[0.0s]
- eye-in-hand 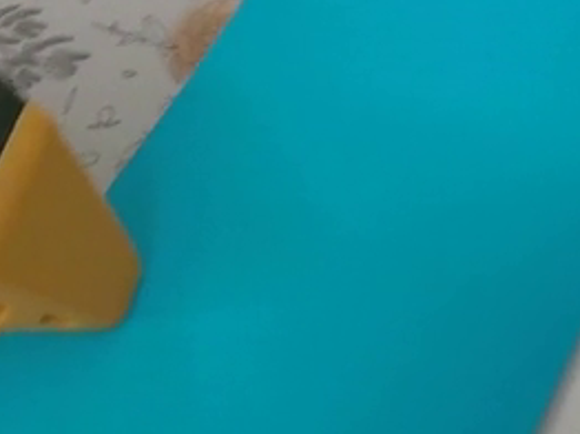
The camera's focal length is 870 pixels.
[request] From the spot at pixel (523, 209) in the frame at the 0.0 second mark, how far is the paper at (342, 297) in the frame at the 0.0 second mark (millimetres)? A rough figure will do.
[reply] 43
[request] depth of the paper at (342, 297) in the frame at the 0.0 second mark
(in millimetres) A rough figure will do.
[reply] 184
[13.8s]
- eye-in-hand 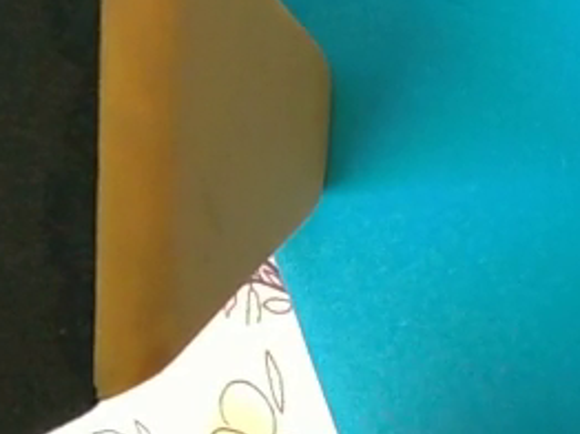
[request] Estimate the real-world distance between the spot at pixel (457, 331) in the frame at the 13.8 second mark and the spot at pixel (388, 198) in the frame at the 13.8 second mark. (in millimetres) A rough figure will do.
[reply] 15
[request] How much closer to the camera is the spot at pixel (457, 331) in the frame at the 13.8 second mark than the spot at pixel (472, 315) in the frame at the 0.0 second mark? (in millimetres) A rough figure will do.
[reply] 94
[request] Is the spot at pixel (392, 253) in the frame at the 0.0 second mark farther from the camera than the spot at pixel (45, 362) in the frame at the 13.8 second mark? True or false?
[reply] True.
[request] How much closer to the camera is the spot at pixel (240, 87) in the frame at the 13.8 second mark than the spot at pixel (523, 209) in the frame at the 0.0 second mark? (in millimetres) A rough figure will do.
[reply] 114
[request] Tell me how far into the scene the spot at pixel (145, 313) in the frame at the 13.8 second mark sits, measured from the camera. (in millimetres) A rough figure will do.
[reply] 60
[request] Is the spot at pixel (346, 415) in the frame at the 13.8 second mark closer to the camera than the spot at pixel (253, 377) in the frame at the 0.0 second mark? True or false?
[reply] True.
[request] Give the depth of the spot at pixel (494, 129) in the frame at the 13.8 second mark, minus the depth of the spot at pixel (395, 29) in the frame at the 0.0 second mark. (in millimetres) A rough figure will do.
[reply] -128
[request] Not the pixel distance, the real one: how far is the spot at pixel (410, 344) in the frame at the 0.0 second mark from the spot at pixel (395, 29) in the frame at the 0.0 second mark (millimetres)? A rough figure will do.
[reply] 76
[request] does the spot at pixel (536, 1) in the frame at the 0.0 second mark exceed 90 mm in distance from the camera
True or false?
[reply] True.
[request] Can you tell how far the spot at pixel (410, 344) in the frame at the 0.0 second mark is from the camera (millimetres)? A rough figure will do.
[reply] 177
